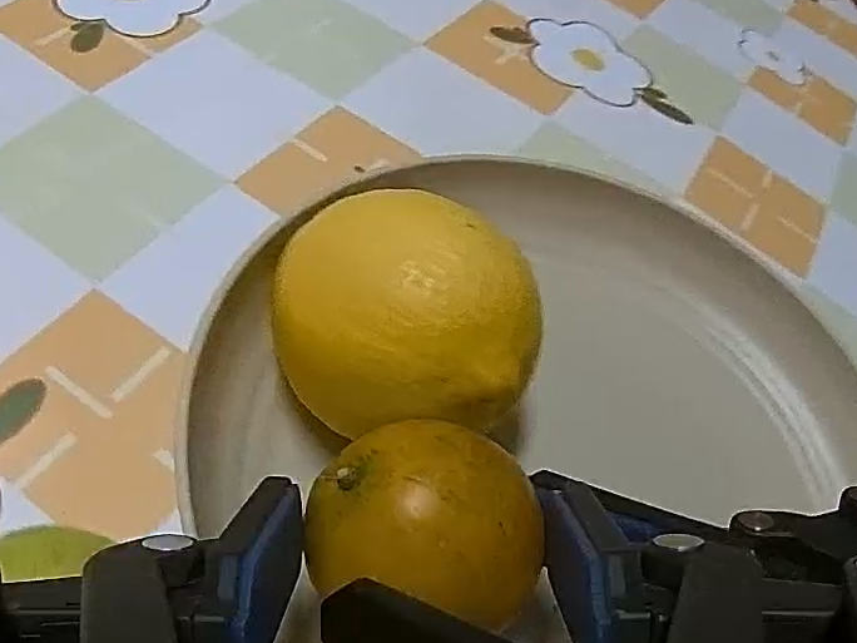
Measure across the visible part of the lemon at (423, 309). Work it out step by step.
Real size ≈ 5.6 cm
Opposite edges: (273, 320), (539, 302)
Size in pixels = √((539 - 273)² + (320 - 302)²) = 267 px
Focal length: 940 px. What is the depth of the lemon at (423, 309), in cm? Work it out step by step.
Depth = focal length × real size / size in pixels = 940 × 5.6 / 267 = 19.7 cm
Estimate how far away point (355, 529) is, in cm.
14.8
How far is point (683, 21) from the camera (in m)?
0.420
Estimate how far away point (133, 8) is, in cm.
30.4
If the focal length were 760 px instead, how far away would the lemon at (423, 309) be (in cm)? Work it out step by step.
Depth = focal length × real size / size in pixels = 760 × 5.6 / 267 = 15.9 cm
